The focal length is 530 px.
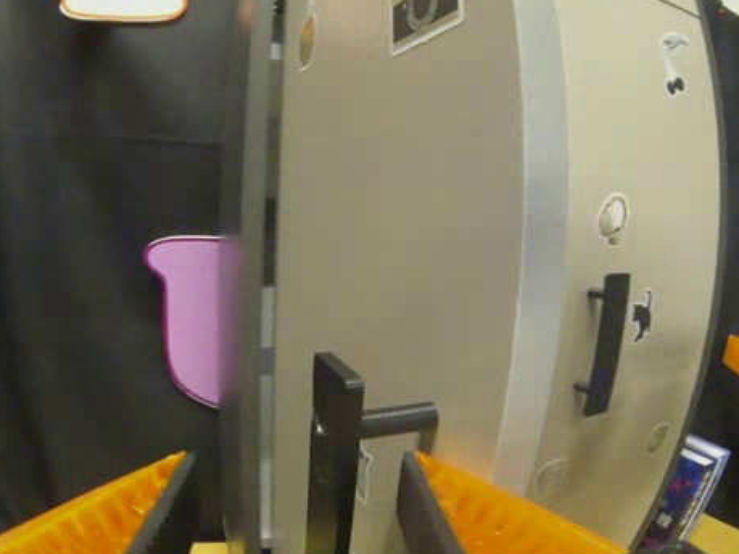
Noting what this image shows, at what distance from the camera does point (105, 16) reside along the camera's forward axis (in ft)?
1.664

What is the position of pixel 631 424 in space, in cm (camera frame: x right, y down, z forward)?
(28.3, 18.2, 48.2)

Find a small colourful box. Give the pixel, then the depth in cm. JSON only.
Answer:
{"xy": [686, 485], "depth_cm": 56.3}

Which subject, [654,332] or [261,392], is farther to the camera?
[654,332]

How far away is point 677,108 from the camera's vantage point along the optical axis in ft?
1.445

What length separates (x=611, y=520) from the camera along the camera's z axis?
1.697 ft

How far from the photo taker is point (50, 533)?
82 mm

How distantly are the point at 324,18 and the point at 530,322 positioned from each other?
0.215 m

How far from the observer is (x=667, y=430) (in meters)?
0.507

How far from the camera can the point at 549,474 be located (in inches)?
18.02

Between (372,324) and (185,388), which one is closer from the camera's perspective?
(372,324)

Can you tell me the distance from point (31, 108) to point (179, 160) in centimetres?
21.2

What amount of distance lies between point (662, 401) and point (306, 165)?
18.93 inches

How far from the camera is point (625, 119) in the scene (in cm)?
41.6

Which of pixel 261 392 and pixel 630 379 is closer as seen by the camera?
pixel 261 392

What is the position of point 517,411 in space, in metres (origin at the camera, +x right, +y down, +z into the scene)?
(0.039, 0.040, 0.126)

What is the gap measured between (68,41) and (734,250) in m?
1.409

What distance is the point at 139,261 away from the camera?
60.9 centimetres
